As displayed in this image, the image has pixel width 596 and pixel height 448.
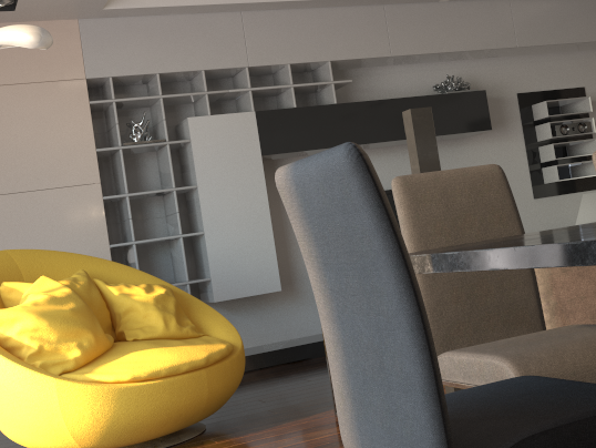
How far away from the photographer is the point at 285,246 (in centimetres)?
732

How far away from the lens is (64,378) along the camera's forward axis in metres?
4.08

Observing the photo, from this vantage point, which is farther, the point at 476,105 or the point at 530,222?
the point at 530,222

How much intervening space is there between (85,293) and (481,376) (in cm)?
294

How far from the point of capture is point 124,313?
495 centimetres

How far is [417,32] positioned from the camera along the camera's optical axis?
740 cm

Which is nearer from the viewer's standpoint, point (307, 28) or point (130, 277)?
point (130, 277)

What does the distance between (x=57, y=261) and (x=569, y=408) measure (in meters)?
4.02

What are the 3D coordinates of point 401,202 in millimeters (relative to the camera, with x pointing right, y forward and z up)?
(288, 2695, 60)

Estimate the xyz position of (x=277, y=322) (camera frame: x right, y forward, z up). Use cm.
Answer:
(-15, 726, -72)

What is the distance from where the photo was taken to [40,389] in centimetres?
403

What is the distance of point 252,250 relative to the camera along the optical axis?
6.83m

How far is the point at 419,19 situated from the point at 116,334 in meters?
3.73

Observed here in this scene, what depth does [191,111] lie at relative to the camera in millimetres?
7122

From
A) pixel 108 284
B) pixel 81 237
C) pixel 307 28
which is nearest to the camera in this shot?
pixel 108 284

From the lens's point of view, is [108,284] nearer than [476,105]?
Yes

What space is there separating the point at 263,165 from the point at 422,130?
3.59 metres

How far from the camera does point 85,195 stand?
21.2 ft

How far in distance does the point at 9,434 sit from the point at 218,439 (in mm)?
894

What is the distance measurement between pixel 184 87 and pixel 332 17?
3.97ft

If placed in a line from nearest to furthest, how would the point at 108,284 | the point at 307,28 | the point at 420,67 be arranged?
the point at 108,284 < the point at 307,28 < the point at 420,67

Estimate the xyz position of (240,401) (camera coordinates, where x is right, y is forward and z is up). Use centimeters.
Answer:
(-31, 542, -97)

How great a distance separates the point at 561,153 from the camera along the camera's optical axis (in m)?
8.48
